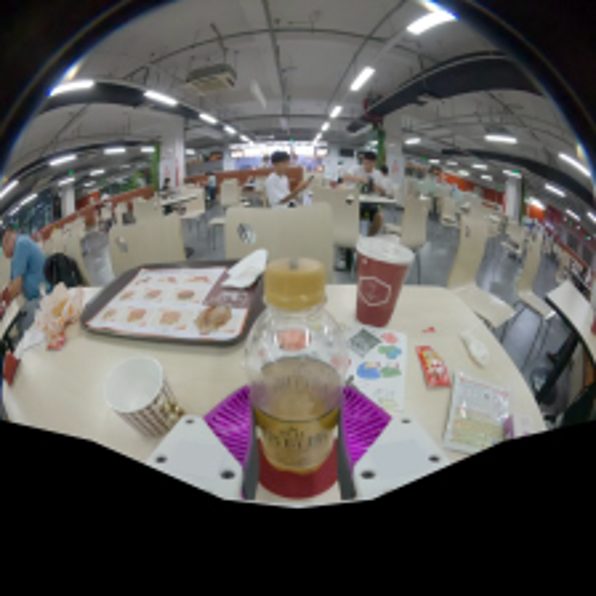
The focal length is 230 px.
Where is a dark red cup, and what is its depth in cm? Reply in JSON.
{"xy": [384, 264], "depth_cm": 29.8}
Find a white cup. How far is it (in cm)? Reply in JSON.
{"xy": [137, 389], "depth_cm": 20.6}
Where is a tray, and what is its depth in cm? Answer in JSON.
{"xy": [118, 283], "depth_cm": 45.2}
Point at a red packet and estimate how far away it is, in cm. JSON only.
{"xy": [435, 371], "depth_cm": 26.7}
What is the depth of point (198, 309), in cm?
38.4
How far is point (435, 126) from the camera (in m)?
4.054
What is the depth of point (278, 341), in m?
0.095
